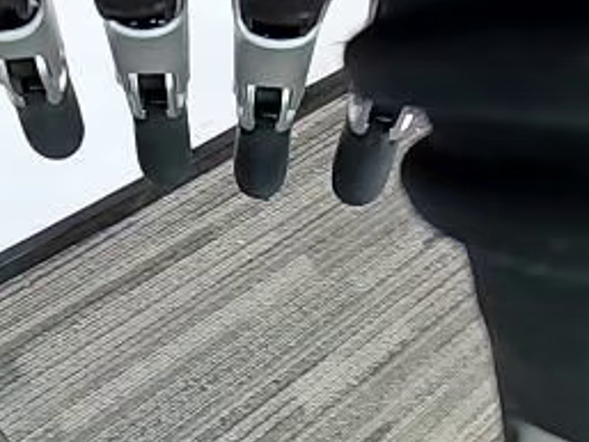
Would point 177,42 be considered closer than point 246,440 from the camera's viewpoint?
Yes

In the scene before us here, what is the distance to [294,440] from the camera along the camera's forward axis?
67.1 cm

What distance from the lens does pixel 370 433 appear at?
71.6 cm

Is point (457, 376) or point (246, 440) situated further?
point (457, 376)

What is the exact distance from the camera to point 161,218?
674 millimetres

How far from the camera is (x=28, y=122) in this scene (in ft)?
0.552

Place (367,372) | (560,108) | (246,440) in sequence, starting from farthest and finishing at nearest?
(367,372) > (246,440) > (560,108)

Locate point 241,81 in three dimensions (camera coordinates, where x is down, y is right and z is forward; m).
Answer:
(-0.031, -0.012, 0.172)

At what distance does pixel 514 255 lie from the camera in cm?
5.9

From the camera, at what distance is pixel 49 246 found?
59.6 centimetres

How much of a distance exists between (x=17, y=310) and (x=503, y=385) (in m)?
0.572

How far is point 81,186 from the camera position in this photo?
0.561 metres

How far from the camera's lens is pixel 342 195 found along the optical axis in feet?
0.610

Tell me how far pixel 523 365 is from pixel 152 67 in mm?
113

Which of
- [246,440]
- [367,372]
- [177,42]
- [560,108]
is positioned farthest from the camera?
[367,372]

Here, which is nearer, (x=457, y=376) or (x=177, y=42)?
(x=177, y=42)

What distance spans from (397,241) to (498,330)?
74.7 cm

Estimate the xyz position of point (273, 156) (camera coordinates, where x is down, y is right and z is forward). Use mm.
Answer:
(-16, -6, 191)

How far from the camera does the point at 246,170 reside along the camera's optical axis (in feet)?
0.641

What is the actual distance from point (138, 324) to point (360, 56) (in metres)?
0.589

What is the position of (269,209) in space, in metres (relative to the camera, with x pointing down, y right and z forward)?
(-0.010, -0.026, 0.737)
